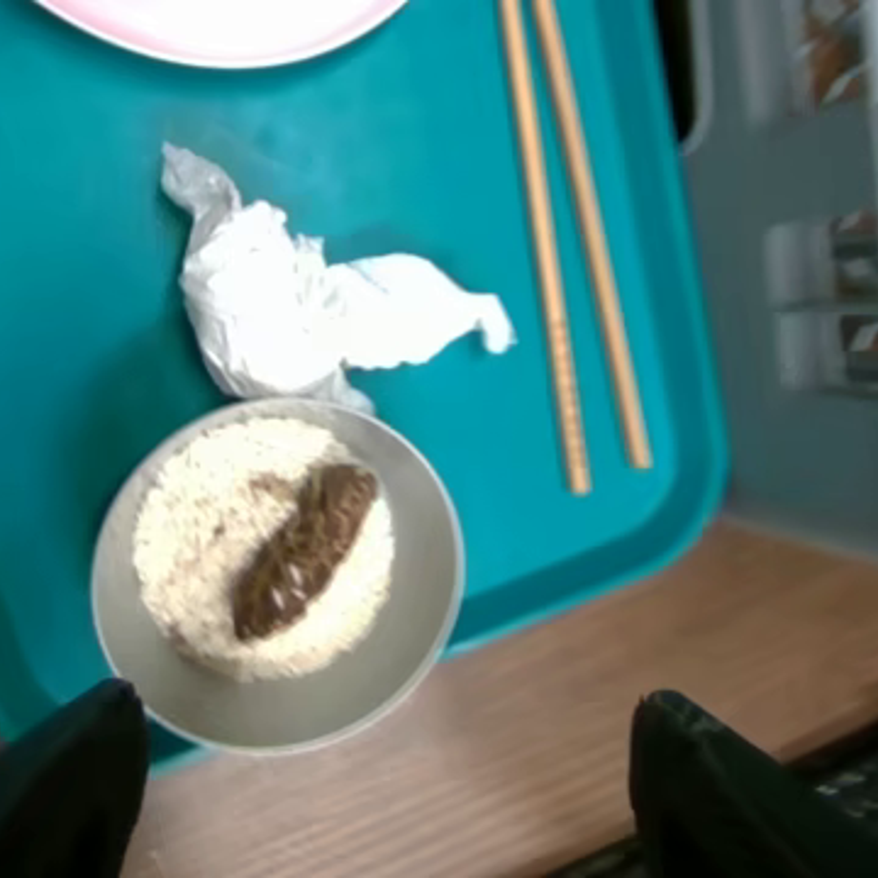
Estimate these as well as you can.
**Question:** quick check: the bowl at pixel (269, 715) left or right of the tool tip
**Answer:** Confirmed: left.

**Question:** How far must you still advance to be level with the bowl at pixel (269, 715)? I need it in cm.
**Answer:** Around 14 cm to go.

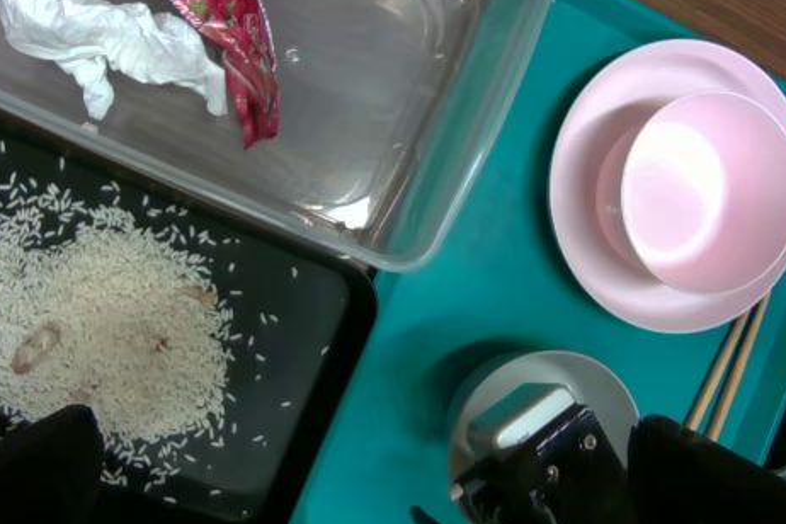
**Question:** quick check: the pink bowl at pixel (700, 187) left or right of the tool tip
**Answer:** Confirmed: right.

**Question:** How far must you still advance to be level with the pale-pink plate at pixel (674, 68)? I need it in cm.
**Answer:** Around 29 cm to go.

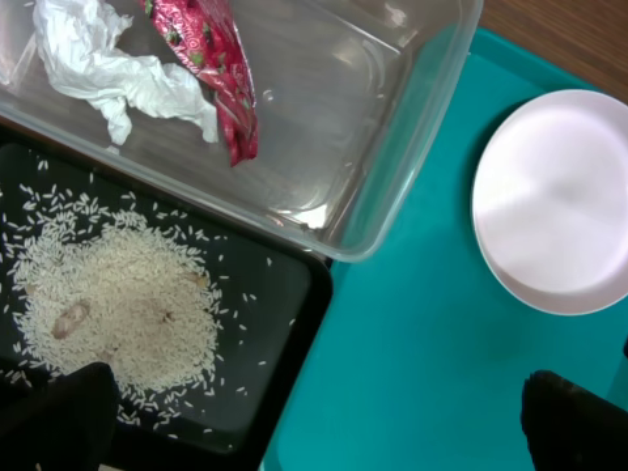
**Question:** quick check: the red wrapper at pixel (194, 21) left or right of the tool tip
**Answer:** Confirmed: left.

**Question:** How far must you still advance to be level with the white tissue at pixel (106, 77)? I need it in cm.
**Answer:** Around 22 cm to go.

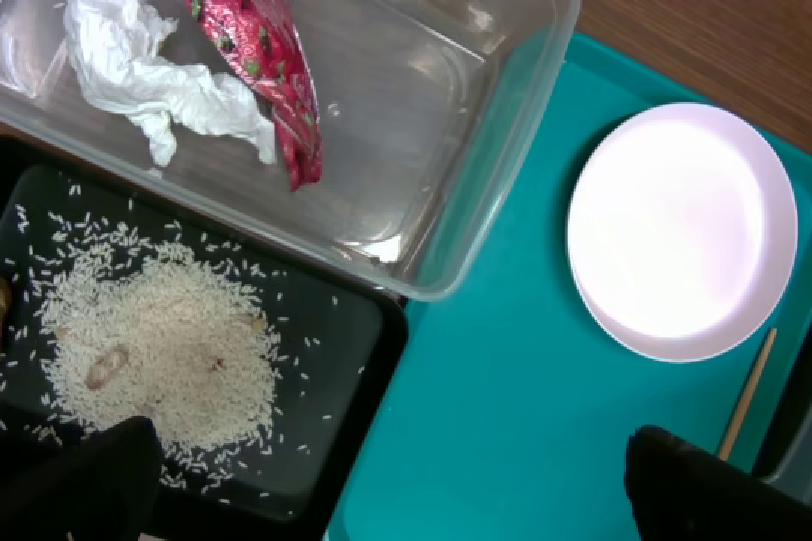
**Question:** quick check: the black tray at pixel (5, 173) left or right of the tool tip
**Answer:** Confirmed: left.

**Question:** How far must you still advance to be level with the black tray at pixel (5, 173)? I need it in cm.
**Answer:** Around 22 cm to go.

